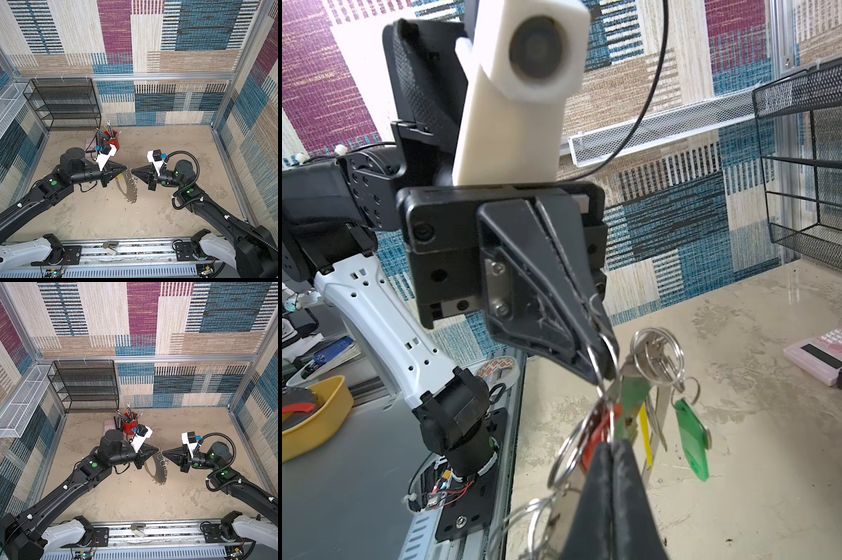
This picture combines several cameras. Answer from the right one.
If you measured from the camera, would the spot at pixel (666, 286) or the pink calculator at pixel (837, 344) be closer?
The pink calculator at pixel (837, 344).
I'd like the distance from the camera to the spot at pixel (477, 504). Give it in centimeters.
45.1 cm.
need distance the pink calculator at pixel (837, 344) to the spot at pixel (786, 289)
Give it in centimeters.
21.8 cm.
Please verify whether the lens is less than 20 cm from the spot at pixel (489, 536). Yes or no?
No.
